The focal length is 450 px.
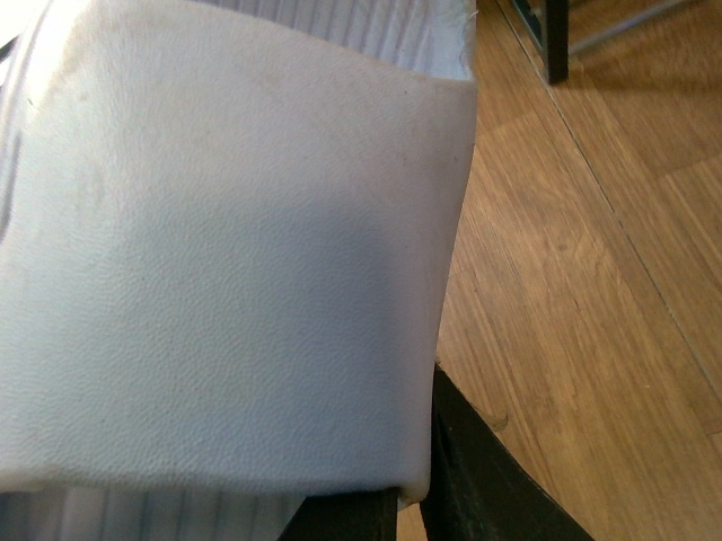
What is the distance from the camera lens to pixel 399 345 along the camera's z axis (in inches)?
2.68

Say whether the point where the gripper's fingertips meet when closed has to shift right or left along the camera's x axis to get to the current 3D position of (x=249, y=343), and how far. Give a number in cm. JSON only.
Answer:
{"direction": "left", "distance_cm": 2.4}

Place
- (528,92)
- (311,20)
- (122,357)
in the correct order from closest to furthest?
(122,357) < (311,20) < (528,92)

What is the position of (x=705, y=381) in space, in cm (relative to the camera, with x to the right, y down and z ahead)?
(29.5, 8.9, 38.1)

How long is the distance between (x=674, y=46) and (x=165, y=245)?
60.4 centimetres

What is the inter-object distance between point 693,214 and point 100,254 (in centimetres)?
50.8

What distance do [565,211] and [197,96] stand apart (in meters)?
0.467

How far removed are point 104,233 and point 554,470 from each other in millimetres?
437

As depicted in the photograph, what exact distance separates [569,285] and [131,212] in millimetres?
449

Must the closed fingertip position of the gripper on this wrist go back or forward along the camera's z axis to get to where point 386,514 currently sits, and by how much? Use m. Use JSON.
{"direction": "back", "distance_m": 0.046}

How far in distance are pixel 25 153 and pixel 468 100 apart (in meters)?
0.073

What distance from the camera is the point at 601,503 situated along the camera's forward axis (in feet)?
1.247

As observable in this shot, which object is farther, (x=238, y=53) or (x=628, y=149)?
(x=628, y=149)

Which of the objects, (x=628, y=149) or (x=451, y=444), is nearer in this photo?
(x=451, y=444)

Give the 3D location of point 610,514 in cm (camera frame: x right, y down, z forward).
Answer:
(21.1, 20.0, 37.5)

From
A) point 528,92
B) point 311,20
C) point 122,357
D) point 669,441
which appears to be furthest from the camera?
point 528,92

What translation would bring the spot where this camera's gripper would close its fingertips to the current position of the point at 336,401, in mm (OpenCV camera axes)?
(-12, -4, -41)

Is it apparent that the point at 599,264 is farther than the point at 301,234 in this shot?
Yes

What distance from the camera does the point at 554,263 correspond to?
0.453 meters

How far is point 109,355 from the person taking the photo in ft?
0.191

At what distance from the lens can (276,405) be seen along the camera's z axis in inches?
2.31

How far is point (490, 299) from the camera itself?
46.4cm

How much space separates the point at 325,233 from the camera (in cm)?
6.4

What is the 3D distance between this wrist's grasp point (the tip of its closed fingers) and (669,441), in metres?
0.393

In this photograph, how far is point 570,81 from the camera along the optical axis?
1.675 ft

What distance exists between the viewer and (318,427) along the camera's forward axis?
0.059 metres

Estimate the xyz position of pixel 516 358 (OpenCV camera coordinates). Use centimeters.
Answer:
(15.2, 8.0, 43.9)
